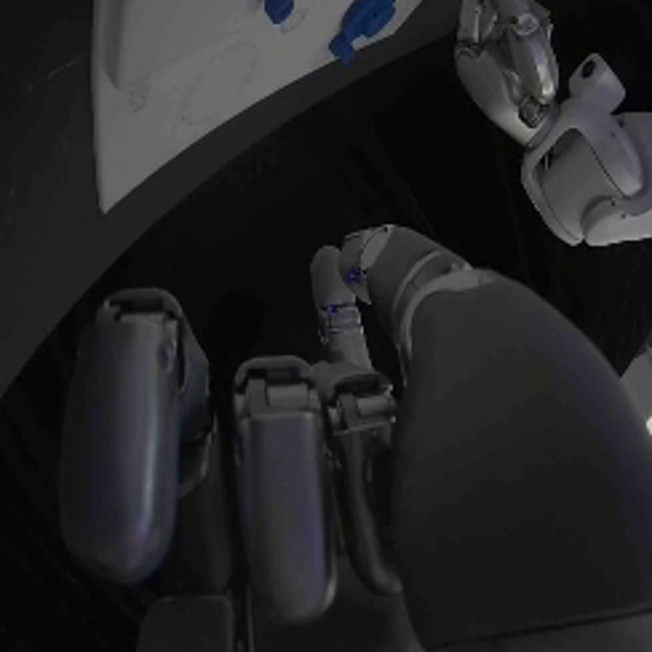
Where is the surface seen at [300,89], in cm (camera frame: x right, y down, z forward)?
(-4.0, -22.5, 40.4)

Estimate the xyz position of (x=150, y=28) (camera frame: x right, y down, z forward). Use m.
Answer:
(-0.074, -0.089, 0.118)

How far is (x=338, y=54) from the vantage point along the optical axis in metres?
0.32

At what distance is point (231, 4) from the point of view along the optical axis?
5.66 inches

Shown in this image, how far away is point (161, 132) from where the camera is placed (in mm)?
221

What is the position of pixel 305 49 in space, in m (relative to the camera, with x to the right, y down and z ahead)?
(-0.027, -0.192, 0.286)

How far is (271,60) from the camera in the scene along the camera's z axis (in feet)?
0.84

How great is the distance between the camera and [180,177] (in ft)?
1.11

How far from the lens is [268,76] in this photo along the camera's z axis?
27.9cm

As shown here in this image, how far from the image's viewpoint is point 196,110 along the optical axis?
0.24 metres

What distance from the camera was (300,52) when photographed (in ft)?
0.93

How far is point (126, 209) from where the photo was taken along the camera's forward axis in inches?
11.29
